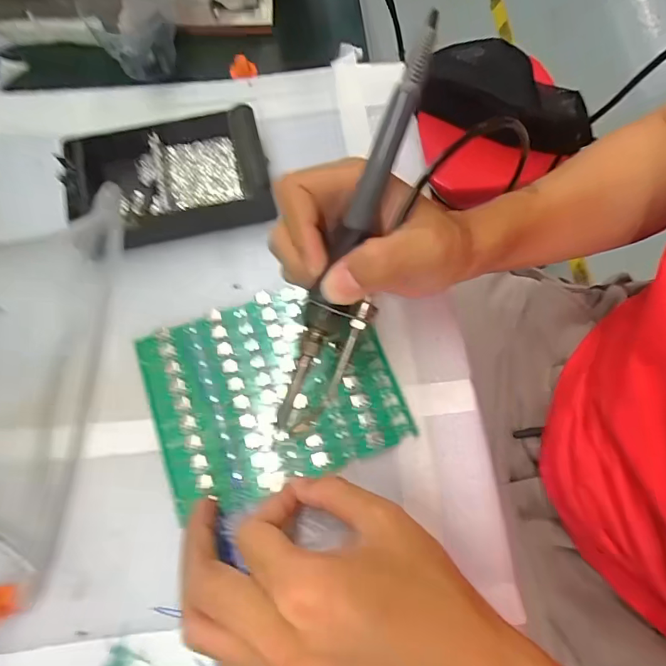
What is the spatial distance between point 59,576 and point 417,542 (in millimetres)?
192

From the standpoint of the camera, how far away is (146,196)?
320mm

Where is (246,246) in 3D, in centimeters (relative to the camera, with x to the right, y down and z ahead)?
(-5.6, -5.7, 30.6)

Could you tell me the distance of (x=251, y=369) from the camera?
0.284 metres

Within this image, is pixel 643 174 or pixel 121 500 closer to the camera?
pixel 121 500

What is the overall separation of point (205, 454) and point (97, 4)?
0.356 meters

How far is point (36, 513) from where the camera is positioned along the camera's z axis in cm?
25.8

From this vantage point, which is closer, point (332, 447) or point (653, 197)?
point (332, 447)

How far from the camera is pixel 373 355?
284 millimetres

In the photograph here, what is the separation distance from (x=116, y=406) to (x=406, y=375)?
17.4 cm

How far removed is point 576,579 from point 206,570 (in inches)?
13.80

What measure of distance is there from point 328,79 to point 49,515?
0.343 metres

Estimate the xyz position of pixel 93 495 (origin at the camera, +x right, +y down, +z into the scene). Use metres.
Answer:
(-0.134, 0.091, 0.262)

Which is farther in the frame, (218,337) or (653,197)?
(653,197)

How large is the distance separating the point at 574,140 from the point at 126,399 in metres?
0.759

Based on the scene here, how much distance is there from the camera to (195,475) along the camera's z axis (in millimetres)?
262

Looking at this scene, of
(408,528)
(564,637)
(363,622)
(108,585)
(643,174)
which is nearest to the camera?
(363,622)

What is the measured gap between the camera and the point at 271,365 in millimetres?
286

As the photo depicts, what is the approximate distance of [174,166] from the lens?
1.047 feet

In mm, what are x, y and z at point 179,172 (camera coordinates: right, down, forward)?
(-104, -109, 318)

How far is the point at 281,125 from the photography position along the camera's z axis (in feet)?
1.146

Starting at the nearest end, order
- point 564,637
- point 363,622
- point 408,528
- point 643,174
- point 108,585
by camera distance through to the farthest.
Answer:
point 363,622 < point 408,528 < point 108,585 < point 643,174 < point 564,637

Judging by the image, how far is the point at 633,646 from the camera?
36.9cm
